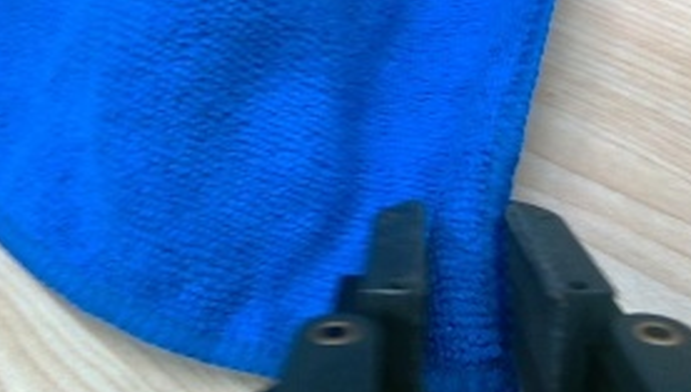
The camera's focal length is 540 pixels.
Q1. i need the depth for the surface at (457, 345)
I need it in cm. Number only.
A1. 8.5

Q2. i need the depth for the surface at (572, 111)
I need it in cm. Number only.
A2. 12.6

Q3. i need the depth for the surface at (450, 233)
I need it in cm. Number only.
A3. 9.1

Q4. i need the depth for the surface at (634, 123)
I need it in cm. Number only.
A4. 12.1

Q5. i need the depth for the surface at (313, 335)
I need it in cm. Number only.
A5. 6.7

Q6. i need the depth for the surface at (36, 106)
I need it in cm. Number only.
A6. 13.6

